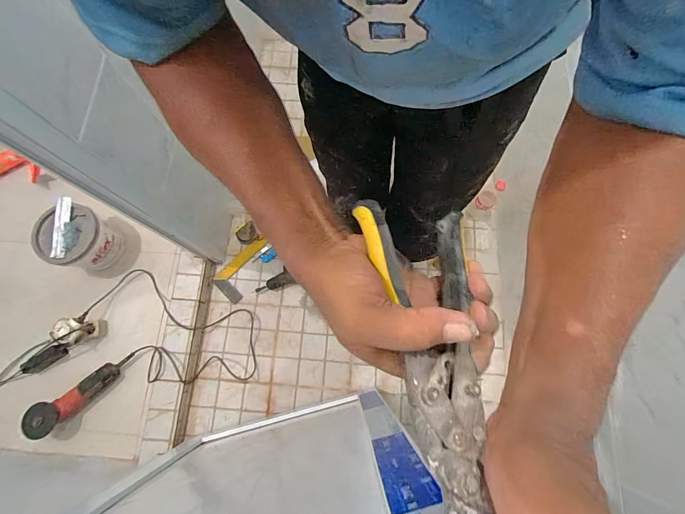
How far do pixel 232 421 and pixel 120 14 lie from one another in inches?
41.94

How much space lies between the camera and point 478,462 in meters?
0.210

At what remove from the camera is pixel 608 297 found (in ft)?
0.647

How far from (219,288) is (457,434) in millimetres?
1083

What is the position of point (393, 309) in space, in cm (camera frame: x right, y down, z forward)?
(3.1, 3.1, 20.3)

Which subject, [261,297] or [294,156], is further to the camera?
[261,297]

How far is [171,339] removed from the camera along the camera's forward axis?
1.060 metres

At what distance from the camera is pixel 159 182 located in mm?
804

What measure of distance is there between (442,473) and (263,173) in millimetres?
237

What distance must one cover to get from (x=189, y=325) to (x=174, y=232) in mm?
348

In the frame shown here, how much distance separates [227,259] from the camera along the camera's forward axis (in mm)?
1203

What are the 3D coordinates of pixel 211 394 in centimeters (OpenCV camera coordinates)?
(-41.1, 43.2, 106.1)

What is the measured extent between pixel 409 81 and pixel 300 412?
0.966m

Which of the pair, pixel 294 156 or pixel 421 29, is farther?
pixel 294 156

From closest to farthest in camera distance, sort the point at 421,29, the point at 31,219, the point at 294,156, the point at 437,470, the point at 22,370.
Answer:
the point at 437,470, the point at 421,29, the point at 294,156, the point at 22,370, the point at 31,219

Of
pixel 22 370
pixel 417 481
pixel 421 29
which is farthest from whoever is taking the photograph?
pixel 22 370

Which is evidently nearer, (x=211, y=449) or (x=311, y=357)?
(x=211, y=449)

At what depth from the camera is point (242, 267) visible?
1197mm

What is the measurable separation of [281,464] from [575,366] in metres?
0.956

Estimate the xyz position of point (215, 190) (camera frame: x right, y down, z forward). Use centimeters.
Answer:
(-41.3, -21.6, 109.6)

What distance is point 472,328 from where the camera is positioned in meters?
0.199

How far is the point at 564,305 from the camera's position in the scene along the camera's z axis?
0.208 m

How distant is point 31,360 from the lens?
1077mm
